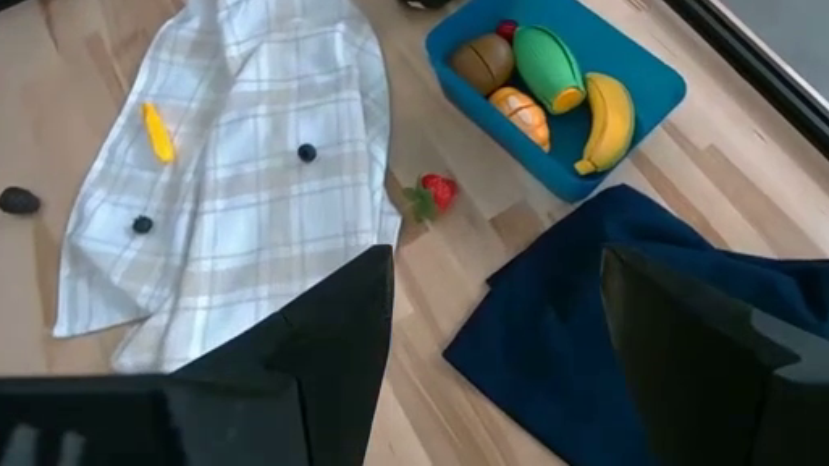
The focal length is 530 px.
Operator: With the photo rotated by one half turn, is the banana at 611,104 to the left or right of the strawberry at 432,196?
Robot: Left.
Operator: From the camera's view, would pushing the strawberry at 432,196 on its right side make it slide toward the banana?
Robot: No.
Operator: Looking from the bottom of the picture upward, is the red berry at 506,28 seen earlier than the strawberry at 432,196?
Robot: No.
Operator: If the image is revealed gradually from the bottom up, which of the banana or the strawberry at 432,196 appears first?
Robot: The strawberry.
